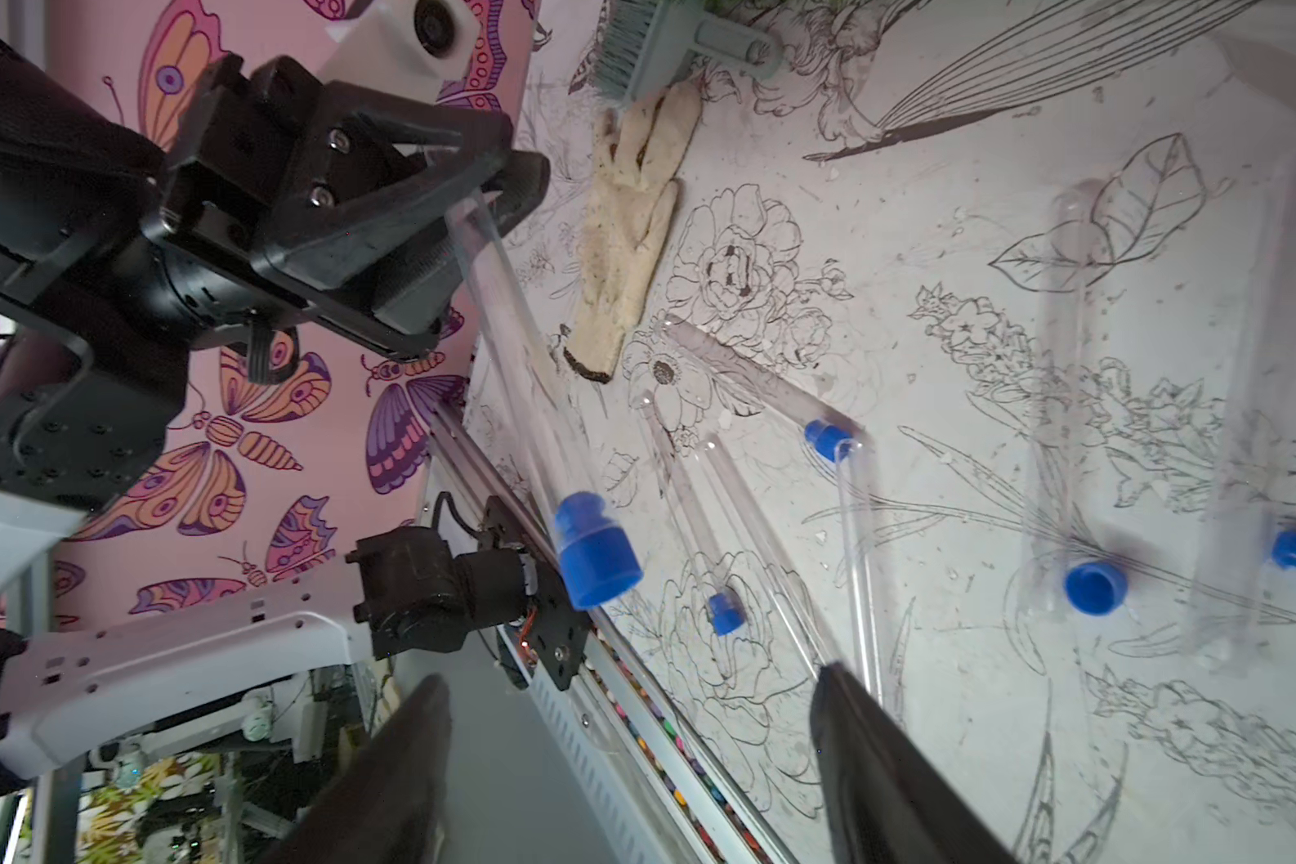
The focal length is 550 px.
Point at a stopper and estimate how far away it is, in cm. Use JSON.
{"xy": [598, 548], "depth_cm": 11.5}
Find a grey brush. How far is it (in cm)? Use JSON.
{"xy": [659, 41], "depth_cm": 39.9}
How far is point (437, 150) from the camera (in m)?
0.18
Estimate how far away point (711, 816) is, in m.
0.34
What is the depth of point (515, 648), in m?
0.53
